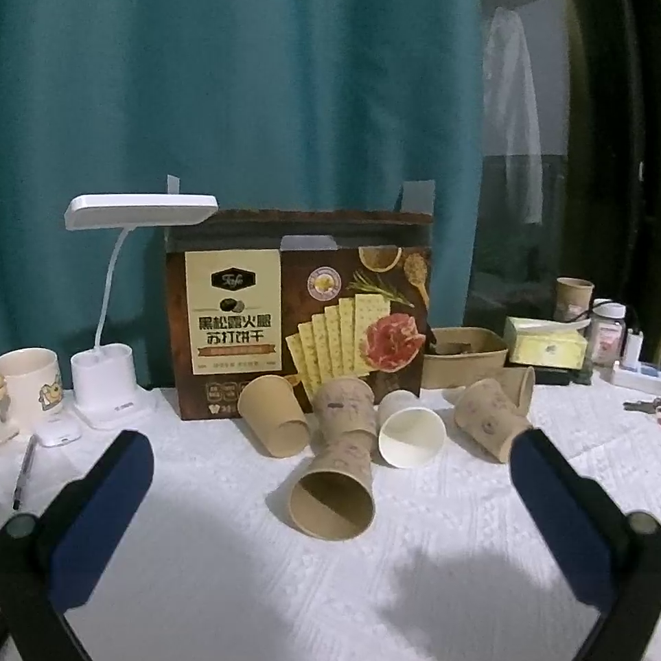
If this image were projected onto a thin screen and watched from in front of the screen, would the white cup seen at [412, 432] appear to the right or left of the white desk lamp?
1) left
2) right
2) right
Suppose I rotate this shot 90° counterclockwise to make it portrait. Will the mug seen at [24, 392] sit higher or lower in the frame than the white cup seen at [412, 432]?
1) higher
2) lower
2) lower
Project the centers of the mug and the brown paper cup seen at [268, 405] onto the image's horizontal axis. Which end of the resulting interval, left or right, comes from the mug?
1) right
2) left
2) left
Seen from the camera, which direction should I sweep my arm to get from the white desk lamp over to the brown paper cup seen at [268, 405]: left or right?
1) right
2) left
1) right
